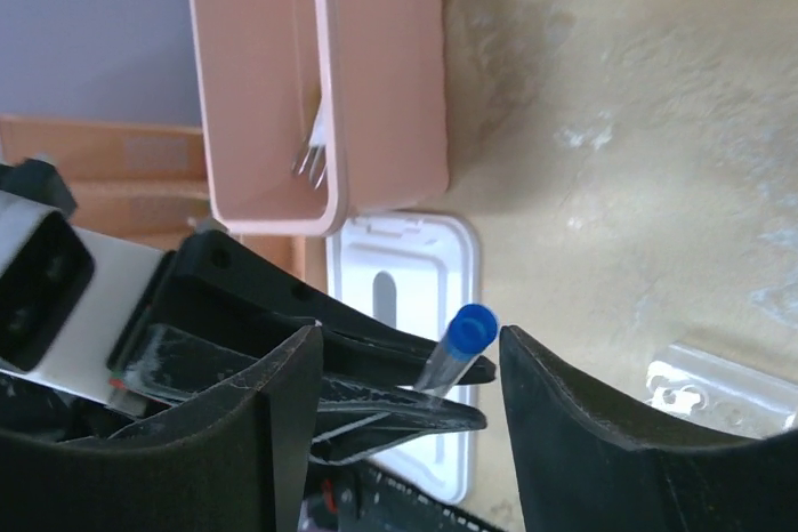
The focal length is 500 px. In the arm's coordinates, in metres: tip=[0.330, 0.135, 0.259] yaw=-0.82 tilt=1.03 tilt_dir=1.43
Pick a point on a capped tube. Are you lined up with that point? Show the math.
Capped tube: at (457, 343)
Going straight down, the gripper lands at: (689, 262)
Offset right in the picture ~ 0.018 m, after correcting for the viewing angle (in raw pixels, the point is left of the landing spot)
Offset up in the picture ~ 0.001 m
Picture right, in the arm's axes = (cos(yaw), sin(yaw)) = (cos(-0.82), sin(-0.82)) = (0.682, -0.731)
Picture up, in the arm's axes = (-sin(yaw), cos(yaw)) = (0.731, 0.682)
Move = offset right * picture right + offset up * picture up = 0.018 * (0.682, -0.731) + 0.001 * (0.731, 0.682) = (0.013, -0.012) m
New position = tip + move = (0.330, 0.135) + (0.013, -0.012) = (0.343, 0.123) m
Distance to move = sqrt(0.013**2 + (-0.012)**2) = 0.018 m
Lined up (within 0.02 m)? 0.018 < 0.02, so yes
